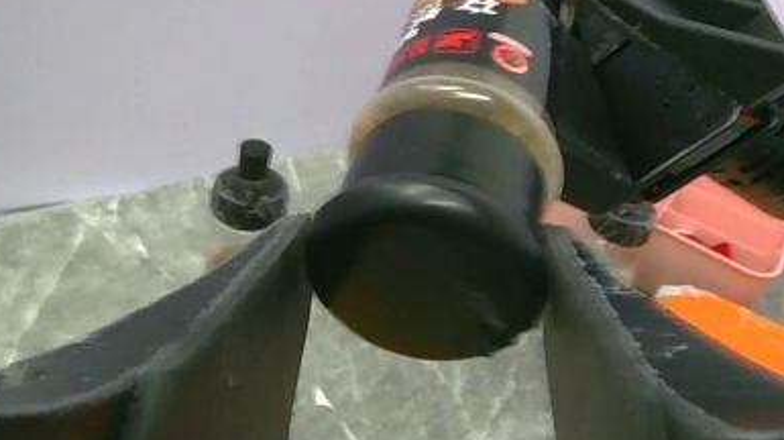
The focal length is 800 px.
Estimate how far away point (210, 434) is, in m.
0.088
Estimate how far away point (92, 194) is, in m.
0.727
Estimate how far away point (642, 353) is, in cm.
8.6
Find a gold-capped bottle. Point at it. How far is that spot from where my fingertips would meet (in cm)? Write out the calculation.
Where the fingertips would meet: at (425, 238), depth ≈ 14.9 cm
Gold-capped bottle: at (426, 251), depth ≈ 12.9 cm
Ahead = object depth - fingertip depth = 12.9 - 14.9 = -2.0 cm
Right of the fingertips ≈ 0.1 cm
Down from the fingertips ≈ 0.0 cm
Total distance = sqrt(ahead^2 + right^2 + down^2) = sqrt((-2.0)^2 + 0.1^2 + 0.0^2) = 2.0 cm
